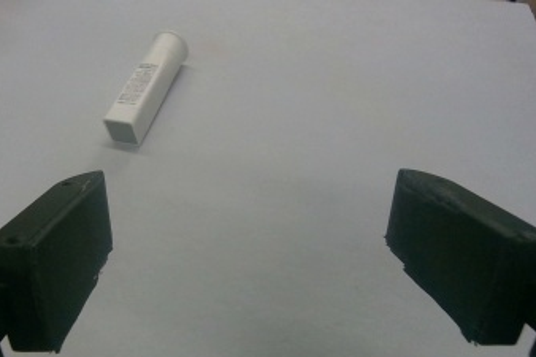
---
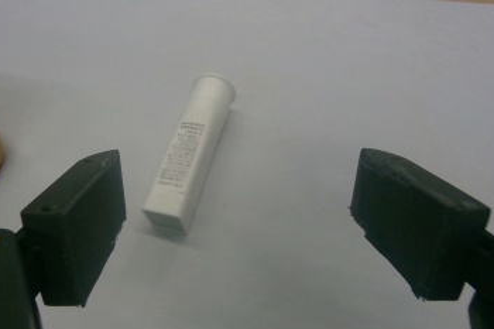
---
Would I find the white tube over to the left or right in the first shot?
left

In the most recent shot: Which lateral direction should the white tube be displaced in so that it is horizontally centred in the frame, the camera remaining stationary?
right

